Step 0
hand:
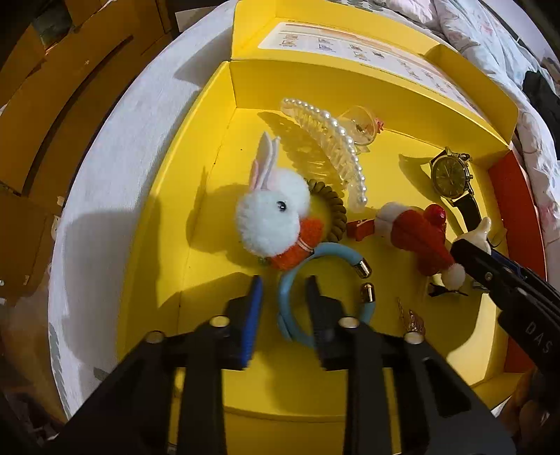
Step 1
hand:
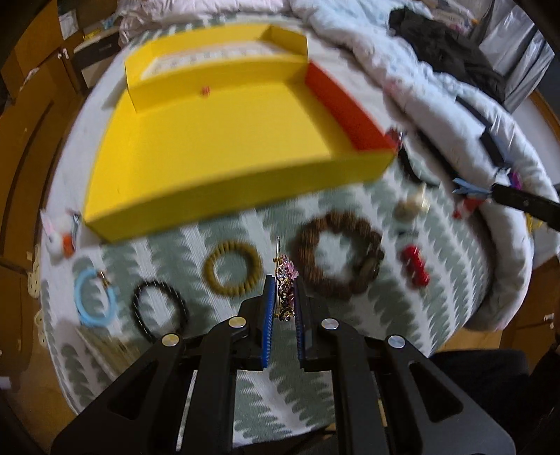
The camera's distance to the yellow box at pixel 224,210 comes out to 8.2 in.
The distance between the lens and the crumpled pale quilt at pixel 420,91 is 12.2 in.
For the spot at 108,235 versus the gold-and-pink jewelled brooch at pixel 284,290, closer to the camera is the gold-and-pink jewelled brooch at pixel 284,290.
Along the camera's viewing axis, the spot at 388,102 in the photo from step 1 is 14.2 in out.
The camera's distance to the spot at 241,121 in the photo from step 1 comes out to 10.6 in.
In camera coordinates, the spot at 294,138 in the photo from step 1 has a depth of 10.3 in.
